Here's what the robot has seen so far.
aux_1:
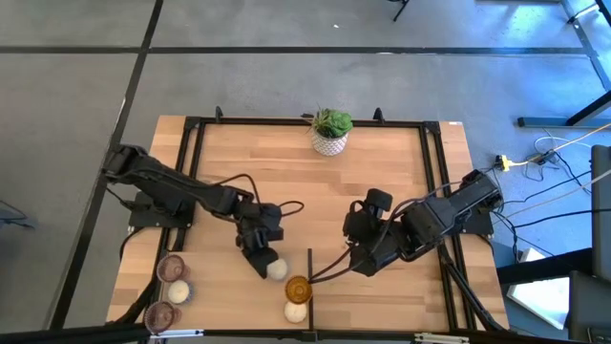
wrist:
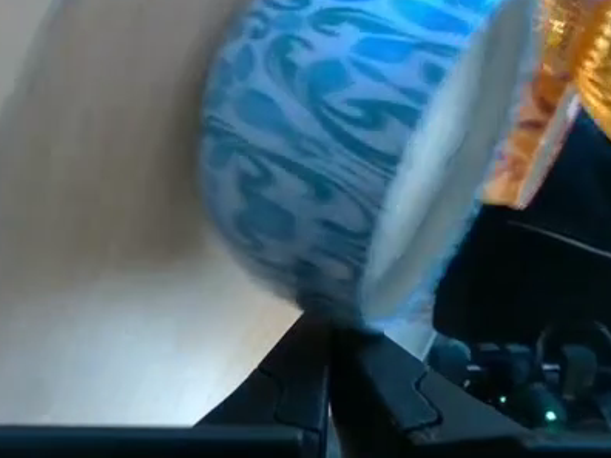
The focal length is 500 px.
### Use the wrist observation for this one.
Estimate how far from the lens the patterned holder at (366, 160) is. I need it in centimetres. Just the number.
9.4

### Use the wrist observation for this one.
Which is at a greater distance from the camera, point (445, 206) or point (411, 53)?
point (445, 206)

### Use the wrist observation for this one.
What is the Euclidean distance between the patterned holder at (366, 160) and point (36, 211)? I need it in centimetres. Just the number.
19.1

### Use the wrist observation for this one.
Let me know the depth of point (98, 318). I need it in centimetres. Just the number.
28.7

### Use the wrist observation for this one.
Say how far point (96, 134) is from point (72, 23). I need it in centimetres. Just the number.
5.2

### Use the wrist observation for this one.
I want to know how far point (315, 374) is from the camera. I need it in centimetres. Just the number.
7.2

